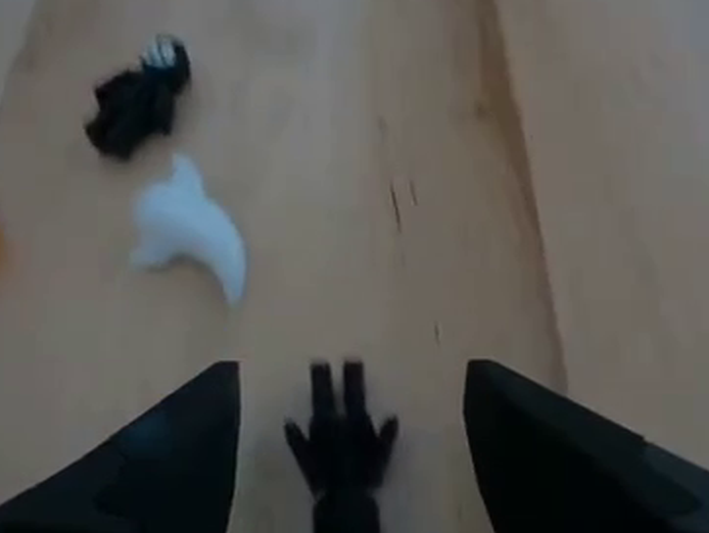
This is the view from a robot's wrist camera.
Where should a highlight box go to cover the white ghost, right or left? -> left
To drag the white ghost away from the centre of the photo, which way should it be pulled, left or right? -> left
